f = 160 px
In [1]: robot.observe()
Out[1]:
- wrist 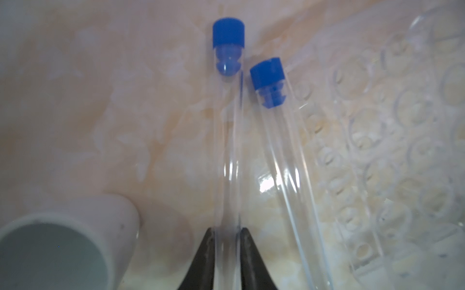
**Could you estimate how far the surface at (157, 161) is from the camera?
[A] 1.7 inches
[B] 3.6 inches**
B

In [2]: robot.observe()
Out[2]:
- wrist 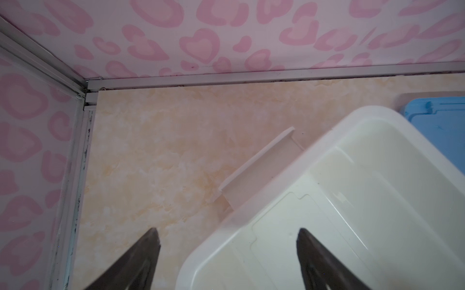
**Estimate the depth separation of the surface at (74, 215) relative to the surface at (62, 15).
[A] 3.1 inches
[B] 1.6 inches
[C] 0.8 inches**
A

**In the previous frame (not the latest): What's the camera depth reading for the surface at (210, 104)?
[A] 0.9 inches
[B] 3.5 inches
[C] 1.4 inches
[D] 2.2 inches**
B

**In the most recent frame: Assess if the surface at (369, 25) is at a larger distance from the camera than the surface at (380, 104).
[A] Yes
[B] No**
B

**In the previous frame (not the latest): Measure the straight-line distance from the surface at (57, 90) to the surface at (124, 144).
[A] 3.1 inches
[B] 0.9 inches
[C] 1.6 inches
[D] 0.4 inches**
C

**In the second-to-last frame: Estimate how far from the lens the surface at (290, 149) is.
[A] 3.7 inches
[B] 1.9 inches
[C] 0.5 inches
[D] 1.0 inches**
A

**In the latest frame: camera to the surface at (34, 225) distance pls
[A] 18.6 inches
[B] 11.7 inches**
B

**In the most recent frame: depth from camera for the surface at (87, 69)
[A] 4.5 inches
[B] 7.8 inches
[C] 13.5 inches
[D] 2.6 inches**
C

